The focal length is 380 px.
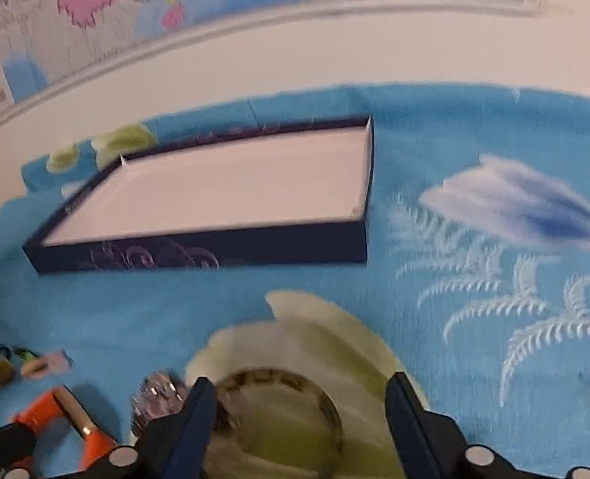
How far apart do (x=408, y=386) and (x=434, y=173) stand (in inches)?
9.29

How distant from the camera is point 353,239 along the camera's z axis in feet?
0.70

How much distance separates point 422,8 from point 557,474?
1.419 ft

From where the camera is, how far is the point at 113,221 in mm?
339

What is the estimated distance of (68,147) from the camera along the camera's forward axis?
1.766ft

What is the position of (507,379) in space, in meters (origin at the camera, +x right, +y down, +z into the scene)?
(0.093, 0.058, 0.137)

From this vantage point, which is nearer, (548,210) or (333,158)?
(548,210)

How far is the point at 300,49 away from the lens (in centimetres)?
41.0

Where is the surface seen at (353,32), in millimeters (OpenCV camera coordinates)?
(65, -240, 386)

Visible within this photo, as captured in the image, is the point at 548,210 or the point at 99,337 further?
the point at 548,210

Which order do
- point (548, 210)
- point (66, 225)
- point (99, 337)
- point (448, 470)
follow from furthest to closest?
point (66, 225) > point (548, 210) > point (99, 337) > point (448, 470)

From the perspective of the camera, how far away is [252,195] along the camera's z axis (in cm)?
31.7

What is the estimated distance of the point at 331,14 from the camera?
37.8 centimetres

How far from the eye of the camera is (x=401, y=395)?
0.312 ft

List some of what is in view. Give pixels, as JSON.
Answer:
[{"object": "purple bead bracelet", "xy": [159, 393]}, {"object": "greenish glass bangle", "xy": [276, 437]}]

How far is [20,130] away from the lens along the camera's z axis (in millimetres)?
542

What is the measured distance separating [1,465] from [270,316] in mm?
157

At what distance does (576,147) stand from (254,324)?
37.3 cm
